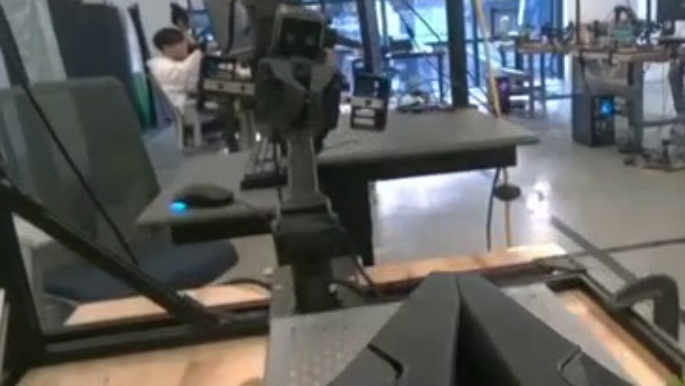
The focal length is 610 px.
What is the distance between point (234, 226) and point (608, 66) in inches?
186.43

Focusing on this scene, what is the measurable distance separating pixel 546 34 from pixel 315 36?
17.193ft

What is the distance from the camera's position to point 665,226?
3.233m

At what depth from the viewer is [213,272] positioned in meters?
1.959

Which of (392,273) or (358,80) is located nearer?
(358,80)

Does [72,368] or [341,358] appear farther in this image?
[72,368]

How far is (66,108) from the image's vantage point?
6.733ft

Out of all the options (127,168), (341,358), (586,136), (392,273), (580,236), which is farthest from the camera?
(586,136)

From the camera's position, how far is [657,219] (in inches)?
132.70

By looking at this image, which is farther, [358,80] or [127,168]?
[127,168]

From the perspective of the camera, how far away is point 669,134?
4.599 meters

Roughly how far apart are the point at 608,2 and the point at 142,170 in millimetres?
4652

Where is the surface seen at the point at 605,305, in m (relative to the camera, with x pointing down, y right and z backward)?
(0.143, 0.332, -0.738)

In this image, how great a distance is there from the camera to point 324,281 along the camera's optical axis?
79.8 centimetres

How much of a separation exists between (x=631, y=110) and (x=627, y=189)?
1090mm

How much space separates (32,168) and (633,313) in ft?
5.813

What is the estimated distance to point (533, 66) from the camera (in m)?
5.645

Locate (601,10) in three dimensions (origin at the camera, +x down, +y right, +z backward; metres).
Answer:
(-1.665, 2.363, -5.312)

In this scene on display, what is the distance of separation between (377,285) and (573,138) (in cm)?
505.8

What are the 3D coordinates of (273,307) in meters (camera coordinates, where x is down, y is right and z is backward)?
(0.149, -0.086, -0.806)

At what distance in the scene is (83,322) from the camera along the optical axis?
88.3 centimetres

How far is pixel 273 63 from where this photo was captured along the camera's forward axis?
0.574 metres

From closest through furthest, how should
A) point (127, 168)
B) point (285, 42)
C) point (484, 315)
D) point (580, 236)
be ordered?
point (484, 315), point (285, 42), point (127, 168), point (580, 236)
